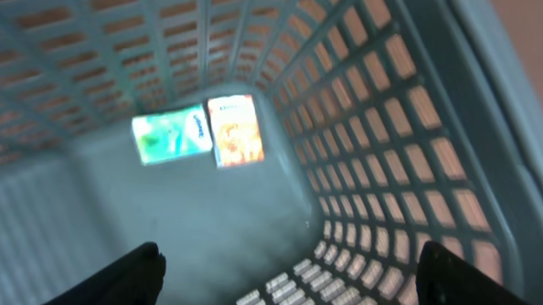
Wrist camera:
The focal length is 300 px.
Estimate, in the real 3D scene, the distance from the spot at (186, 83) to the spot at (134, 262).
Around 246 mm.
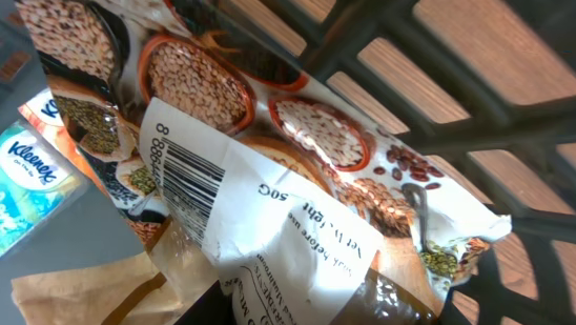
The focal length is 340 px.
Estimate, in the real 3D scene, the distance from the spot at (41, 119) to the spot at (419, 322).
Around 221 mm.
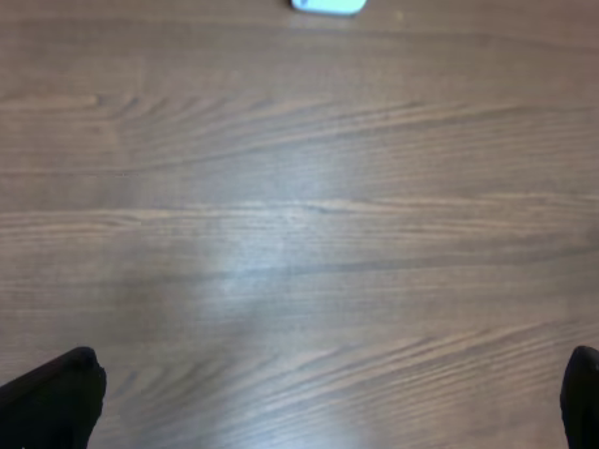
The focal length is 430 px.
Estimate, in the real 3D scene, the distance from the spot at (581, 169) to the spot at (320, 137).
Around 362 mm.
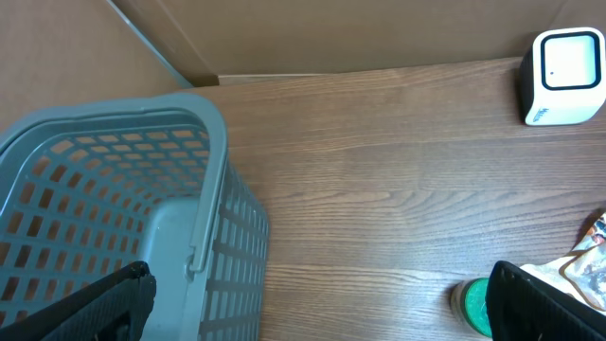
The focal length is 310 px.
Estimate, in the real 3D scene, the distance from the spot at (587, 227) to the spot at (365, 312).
Around 333 mm.
